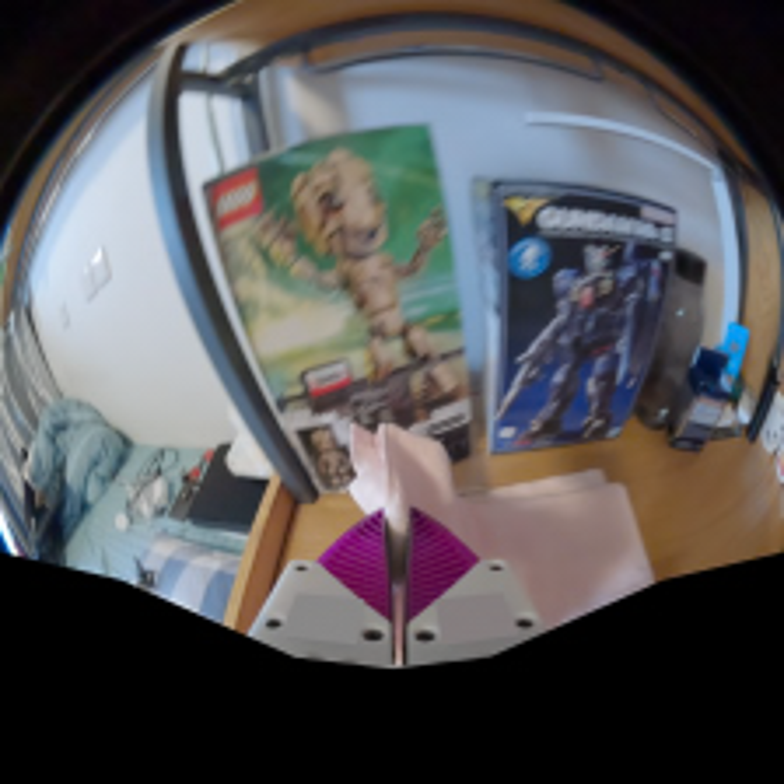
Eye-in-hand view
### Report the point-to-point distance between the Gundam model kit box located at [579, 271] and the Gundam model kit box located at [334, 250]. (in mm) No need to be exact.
It comes to 199 millimeters.

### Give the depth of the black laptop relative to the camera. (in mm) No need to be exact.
520 millimeters, roughly.

